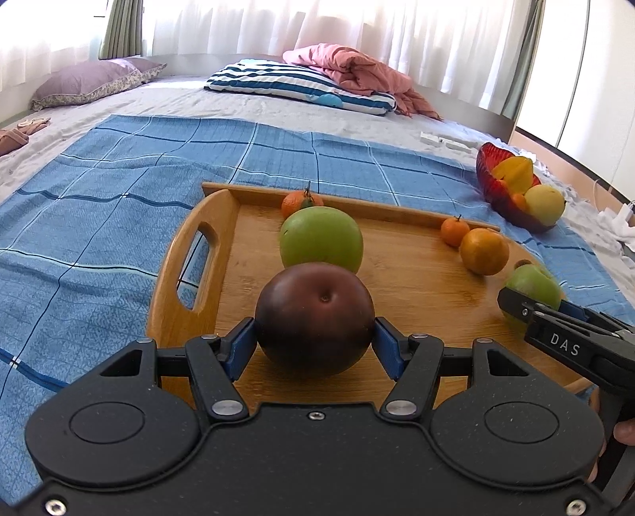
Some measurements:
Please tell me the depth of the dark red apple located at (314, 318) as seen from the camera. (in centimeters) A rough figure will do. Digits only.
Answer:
13
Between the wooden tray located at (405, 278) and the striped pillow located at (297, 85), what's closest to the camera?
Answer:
wooden tray
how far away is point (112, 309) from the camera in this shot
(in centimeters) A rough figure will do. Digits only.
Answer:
16
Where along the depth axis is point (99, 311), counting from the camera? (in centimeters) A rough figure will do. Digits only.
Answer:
16
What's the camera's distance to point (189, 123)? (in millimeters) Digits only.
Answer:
482
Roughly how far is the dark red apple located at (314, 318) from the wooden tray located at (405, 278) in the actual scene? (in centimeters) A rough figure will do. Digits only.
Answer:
15
